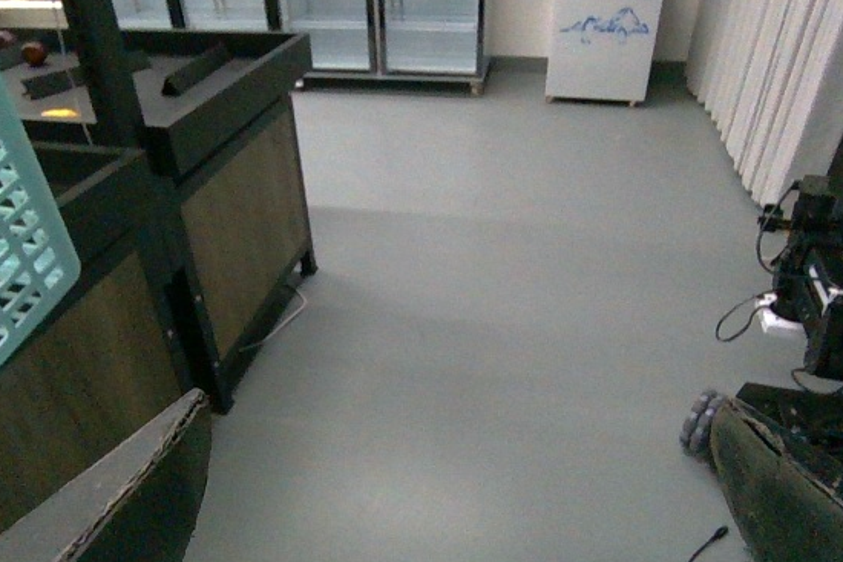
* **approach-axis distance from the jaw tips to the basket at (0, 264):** 212 mm
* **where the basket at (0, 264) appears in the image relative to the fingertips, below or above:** above
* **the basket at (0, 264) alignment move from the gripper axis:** 231 mm to the left, 87 mm down
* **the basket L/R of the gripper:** left
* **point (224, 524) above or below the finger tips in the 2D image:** below
